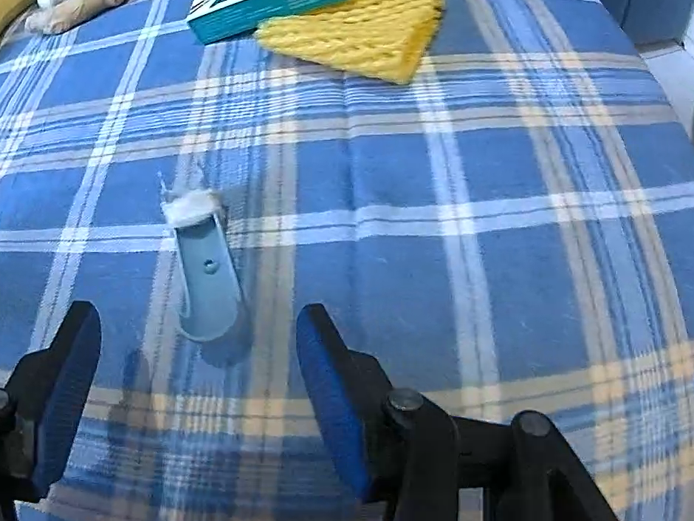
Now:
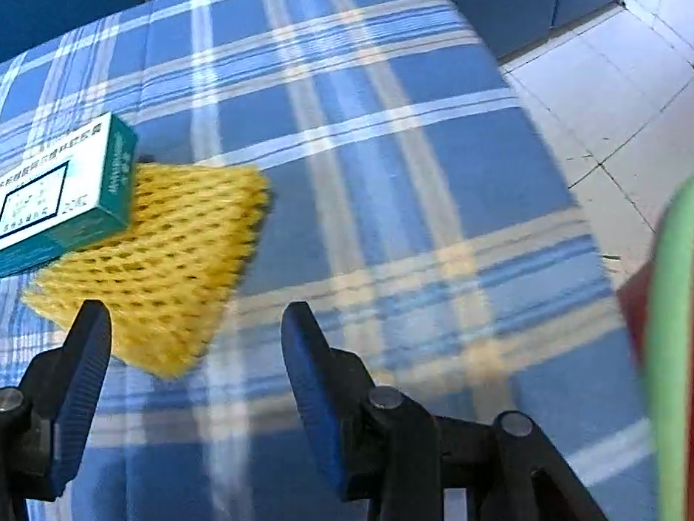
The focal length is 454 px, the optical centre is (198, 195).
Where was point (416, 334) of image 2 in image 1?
[554, 90]
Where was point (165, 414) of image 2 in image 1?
[385, 117]
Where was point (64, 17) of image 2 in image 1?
out of view
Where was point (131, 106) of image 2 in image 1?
out of view
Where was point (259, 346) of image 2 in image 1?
[452, 81]
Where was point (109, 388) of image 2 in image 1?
[332, 102]
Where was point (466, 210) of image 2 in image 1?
[573, 39]
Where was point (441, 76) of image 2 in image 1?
out of view
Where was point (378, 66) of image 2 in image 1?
out of view
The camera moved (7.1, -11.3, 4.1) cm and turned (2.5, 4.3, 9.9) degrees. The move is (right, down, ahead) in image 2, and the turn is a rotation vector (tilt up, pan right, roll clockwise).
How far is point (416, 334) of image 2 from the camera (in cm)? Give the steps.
Same point in image 1: (554, 90)
Lens distortion: too large to triangulate
Depth by eye ≈ 13.1 cm
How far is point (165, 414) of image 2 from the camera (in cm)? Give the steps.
Same point in image 1: (385, 117)
Lens distortion: too large to triangulate
Depth by eye ≈ 14.5 cm
